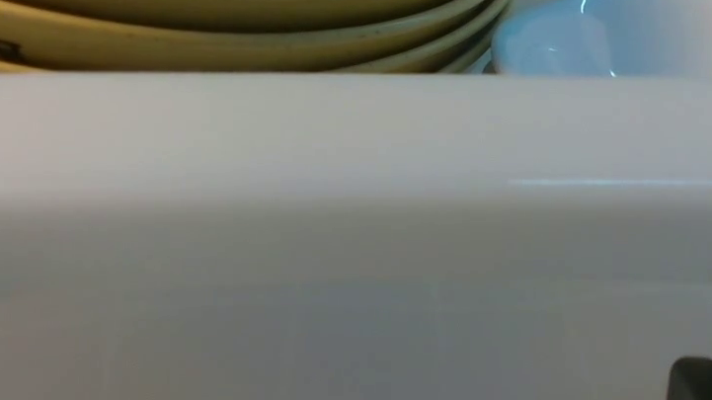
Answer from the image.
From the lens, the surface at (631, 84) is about 14 cm away.
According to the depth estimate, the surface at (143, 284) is 14 cm from the camera.
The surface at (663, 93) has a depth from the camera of 14 cm.
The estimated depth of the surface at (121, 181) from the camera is 12 cm.
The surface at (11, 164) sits 13 cm from the camera.
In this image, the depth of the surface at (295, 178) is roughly 12 cm.
